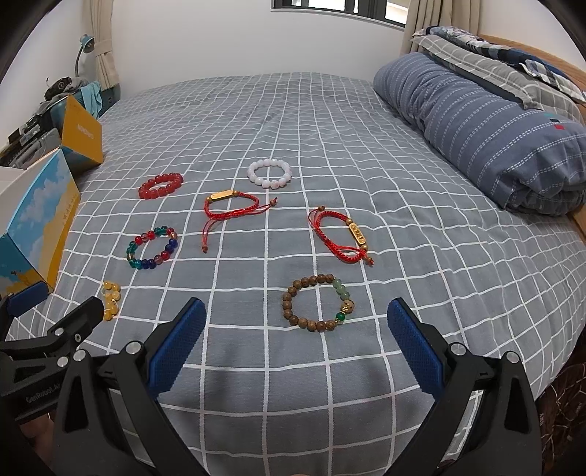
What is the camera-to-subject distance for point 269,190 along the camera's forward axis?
30.5 cm

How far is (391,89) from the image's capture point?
673 millimetres

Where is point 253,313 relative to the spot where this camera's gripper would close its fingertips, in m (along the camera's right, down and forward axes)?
(-0.040, 0.028, 0.055)

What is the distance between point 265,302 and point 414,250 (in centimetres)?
17.8

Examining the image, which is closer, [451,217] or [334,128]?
[451,217]

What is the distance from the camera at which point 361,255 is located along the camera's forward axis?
232 mm

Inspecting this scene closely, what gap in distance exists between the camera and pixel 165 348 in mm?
66

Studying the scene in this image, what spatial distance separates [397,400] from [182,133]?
67.3cm

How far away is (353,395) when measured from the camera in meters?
0.136

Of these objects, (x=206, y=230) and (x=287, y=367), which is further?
(x=206, y=230)

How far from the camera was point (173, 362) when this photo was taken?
6.9 centimetres

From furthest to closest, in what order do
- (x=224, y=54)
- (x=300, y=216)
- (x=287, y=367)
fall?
1. (x=224, y=54)
2. (x=300, y=216)
3. (x=287, y=367)

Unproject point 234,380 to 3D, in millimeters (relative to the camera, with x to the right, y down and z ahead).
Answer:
(-49, 108, 141)

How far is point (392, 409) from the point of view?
0.125m

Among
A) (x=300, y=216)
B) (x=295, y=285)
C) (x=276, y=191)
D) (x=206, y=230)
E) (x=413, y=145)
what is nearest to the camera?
(x=295, y=285)

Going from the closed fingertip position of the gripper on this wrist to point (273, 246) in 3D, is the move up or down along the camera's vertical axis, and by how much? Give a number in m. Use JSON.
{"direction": "up", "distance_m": 0.027}

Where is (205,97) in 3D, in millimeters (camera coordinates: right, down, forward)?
(-396, -590, 754)

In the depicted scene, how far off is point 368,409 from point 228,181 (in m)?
0.326

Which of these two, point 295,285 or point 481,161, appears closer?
point 295,285

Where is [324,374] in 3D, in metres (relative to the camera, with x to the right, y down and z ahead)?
(0.019, 0.105, 0.150)

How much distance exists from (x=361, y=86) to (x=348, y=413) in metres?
1.167

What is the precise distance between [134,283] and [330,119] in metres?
0.622

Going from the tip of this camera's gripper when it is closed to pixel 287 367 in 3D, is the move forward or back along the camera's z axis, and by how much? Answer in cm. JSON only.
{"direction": "forward", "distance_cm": 2.4}

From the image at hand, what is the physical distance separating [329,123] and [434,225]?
0.427 metres

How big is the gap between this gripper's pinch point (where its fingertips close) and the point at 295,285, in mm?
77

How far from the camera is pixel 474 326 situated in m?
0.168

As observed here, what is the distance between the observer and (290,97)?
75.3 centimetres
